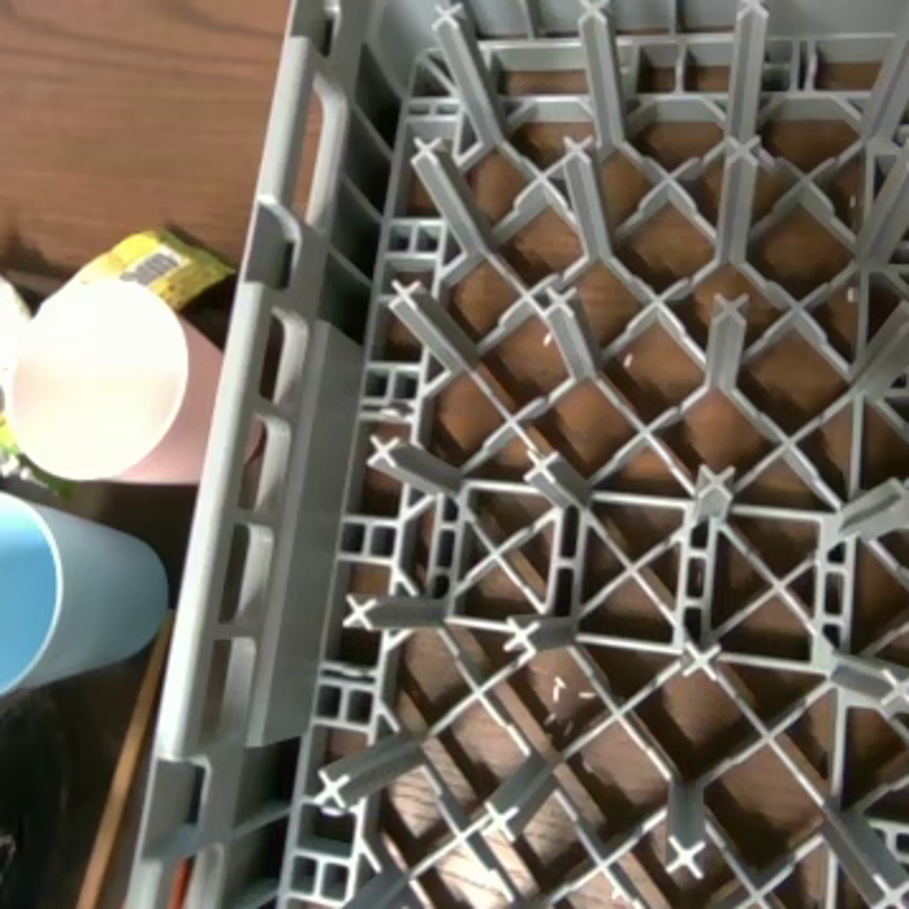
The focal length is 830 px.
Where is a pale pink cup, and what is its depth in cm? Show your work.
Location: (112, 384)
Opposite edges: (98, 478), (130, 283)
Apparent size = sqrt((130 - 98)^2 + (478 - 283)^2) = 198 px
Actual size ≈ 7.5 cm
Distance from the camera = focal length * actual size / apparent size = 830 * 7.5 / 198 = 31.4 cm
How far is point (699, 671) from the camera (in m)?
0.314
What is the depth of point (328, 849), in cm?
32.4
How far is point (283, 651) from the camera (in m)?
0.310
